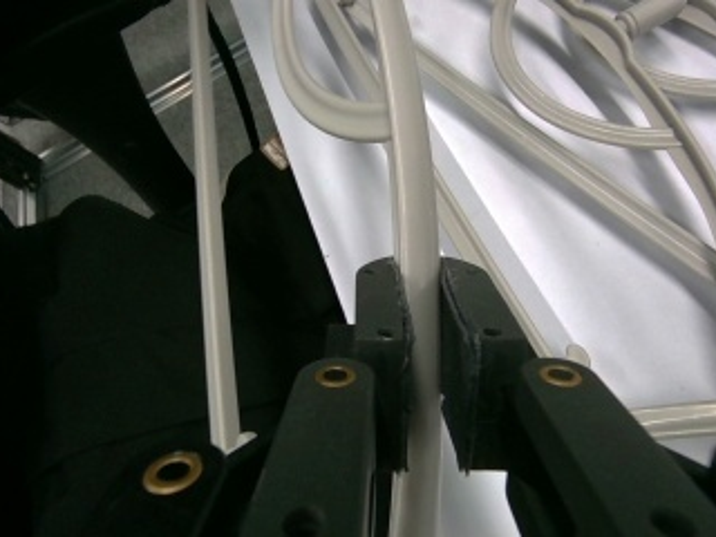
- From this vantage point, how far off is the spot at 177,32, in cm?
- Roughly 129.4 centimetres from the viewpoint.
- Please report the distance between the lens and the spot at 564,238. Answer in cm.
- Maybe 19.7 centimetres.
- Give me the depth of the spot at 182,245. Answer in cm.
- It's 33.5 centimetres away.
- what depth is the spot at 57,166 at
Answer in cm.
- It's about 121.9 centimetres away.
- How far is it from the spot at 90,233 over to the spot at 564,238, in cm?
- That's roughly 30.6 centimetres.
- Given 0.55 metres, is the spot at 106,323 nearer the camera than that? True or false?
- true
